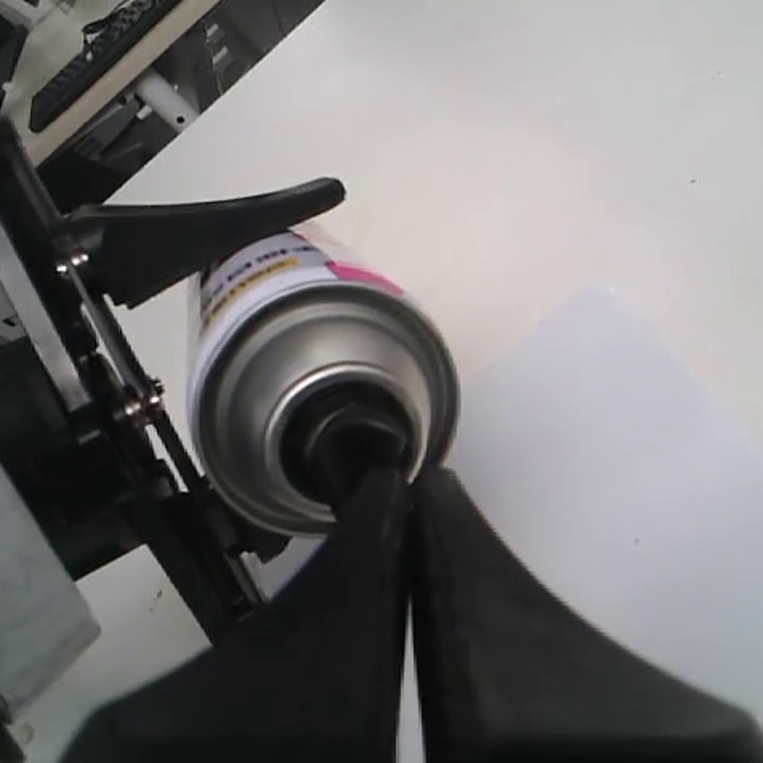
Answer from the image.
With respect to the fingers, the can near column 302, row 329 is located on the left.
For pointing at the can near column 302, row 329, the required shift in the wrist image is up.
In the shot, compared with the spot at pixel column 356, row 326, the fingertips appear lower.
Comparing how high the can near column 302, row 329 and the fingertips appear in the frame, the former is higher.
